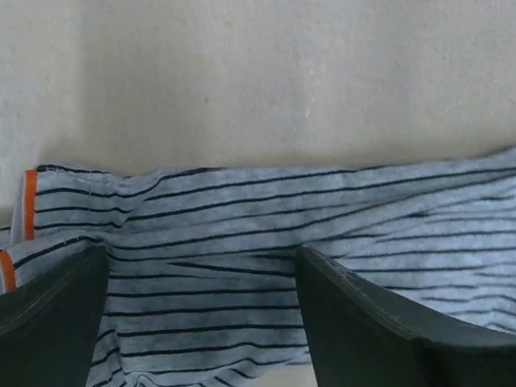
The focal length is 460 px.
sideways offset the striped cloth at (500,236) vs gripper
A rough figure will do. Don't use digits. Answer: eleven centimetres right
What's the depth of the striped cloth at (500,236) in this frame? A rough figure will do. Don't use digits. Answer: sixteen centimetres
